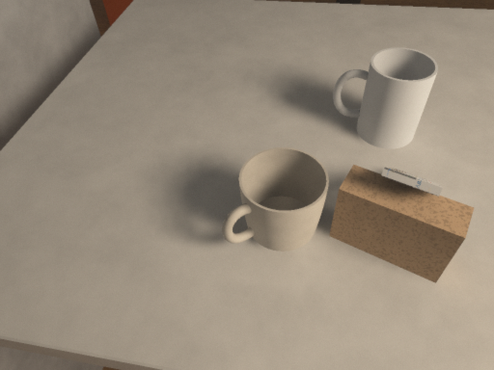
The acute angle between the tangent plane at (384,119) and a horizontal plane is 90°.
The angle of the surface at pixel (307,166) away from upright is 2°.
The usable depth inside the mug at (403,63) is 9.8 centimetres.
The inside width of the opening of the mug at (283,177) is 8.2 centimetres.
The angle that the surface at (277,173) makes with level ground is 85°.
